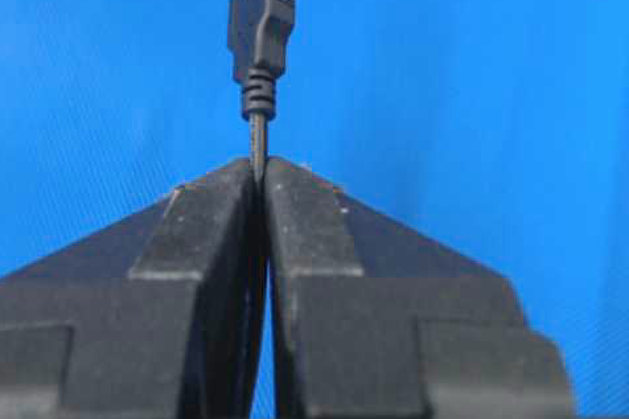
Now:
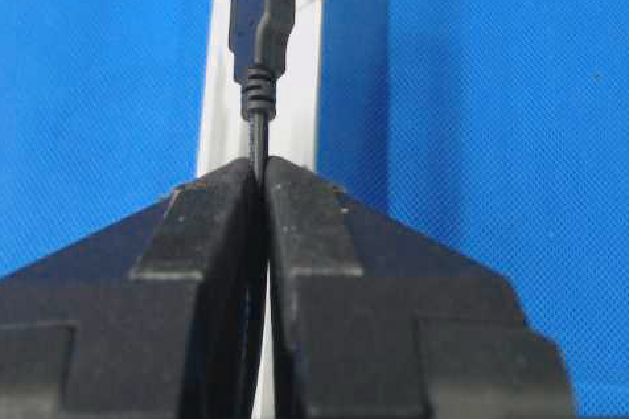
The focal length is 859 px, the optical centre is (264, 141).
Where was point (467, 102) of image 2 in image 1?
out of view
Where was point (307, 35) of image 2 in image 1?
out of view
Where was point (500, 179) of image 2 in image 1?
out of view
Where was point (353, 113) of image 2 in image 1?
out of view
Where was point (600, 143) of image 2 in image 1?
out of view
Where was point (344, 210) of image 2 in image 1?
on the gripper
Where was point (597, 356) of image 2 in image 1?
out of view
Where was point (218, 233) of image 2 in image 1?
on the gripper
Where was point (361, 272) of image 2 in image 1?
on the gripper
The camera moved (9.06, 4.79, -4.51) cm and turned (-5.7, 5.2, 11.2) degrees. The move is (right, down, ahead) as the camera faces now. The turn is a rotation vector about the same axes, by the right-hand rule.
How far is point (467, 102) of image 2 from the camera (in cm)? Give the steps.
Match in image 1: out of view, so can't triangulate
Depth by eye ~ 25.0 cm
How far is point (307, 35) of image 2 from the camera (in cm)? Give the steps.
Match in image 1: out of view, so can't triangulate
Depth by eye ~ 22.5 cm
